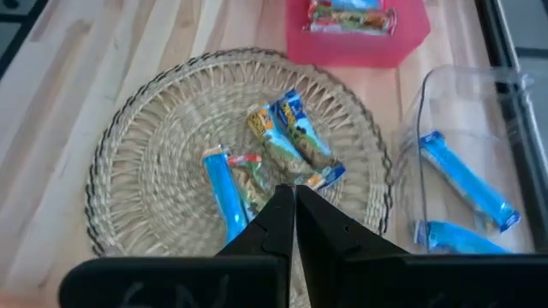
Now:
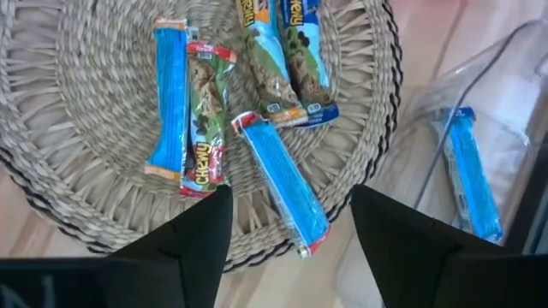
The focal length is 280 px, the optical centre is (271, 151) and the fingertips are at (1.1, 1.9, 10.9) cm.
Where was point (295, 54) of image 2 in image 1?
[300, 140]
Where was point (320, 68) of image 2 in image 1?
[320, 144]
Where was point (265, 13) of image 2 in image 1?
[270, 123]
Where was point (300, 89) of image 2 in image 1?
[312, 162]
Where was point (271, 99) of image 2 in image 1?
[295, 176]
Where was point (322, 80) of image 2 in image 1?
[324, 151]
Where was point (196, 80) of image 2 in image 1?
[241, 180]
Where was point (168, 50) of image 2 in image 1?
[216, 168]
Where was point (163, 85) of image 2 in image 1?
[220, 192]
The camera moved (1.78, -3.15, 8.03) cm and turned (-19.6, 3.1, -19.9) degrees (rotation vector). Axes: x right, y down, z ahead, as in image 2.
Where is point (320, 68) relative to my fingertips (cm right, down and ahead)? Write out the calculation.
Same point in image 1: (320, 144)
Lens distortion: small
Without the rotation = (320, 144) rotated by (19.6, -3.1, 19.9) degrees = (324, 62)
Parallax in y = 62 - 68 = -6 px, too small to triangulate
Depth ≈ 23.9 cm
Right of the camera = (x - centre x) * depth / focal length = (320 - 271) * 23.9 / 280 = 4.2 cm
Down from the camera = (y - centre y) * depth / focal length = (68 - 151) * 23.9 / 280 = -7.1 cm
Offset = (right, down, depth) - fingertips = (4.2, -7.1, 23.9) - (1.1, 1.9, 10.9) = (3.1, -9.0, 13.0) cm
If I closed now, would that point be between the fingertips? no
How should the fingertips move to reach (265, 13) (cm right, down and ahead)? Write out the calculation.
Same point in image 1: (270, 123)
Lens distortion: small
Without the rotation = (270, 123) rotated by (19.6, -3.1, 19.9) degrees = (282, 19)
Parallax in x = 282 - 265 = 17 px
Pixels from centre = 282 - 271 = 11 px
Depth = (focal length * move right - pixels from centre * move ahead) / parallax = (280 * 1.78 - 11 * 8.03) / 17 = (498.4 - 88.33) / 17 = 410.07 / 17 = 24.1 cm
Right of the camera = (x - centre x) * depth / focal length = (265 - 271) * 24.1 / 280 = -0.5 cm
Down from the camera = (y - centre y) * depth / focal length = (13 - 151) * 24.1 / 280 = -11.9 cm
Offset = (right, down, depth) - fingertips = (-0.5, -11.9, 24.1) - (1.1, 1.9, 10.9) = (-1.6, -13.8, 13.2) cm
If I closed now, would that point be between the fingertips? no
